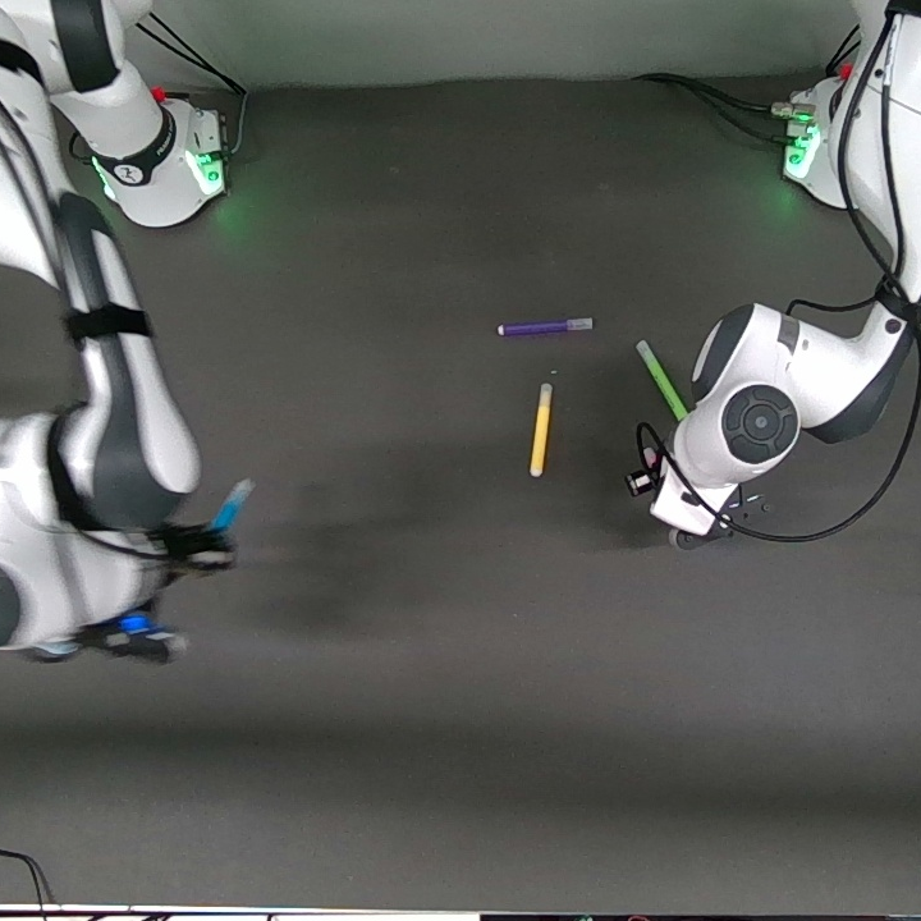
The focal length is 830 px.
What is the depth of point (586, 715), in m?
1.00
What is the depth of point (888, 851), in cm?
93.2
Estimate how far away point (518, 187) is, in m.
1.25
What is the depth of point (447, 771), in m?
0.98
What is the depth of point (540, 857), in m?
0.94
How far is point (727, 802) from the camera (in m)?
0.96
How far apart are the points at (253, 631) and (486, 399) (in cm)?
43.0
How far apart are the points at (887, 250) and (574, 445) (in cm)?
54.6
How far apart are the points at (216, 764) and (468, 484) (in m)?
0.46
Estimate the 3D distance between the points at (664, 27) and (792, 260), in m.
0.41
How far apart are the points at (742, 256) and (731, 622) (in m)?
0.53
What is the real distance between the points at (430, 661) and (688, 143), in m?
0.86
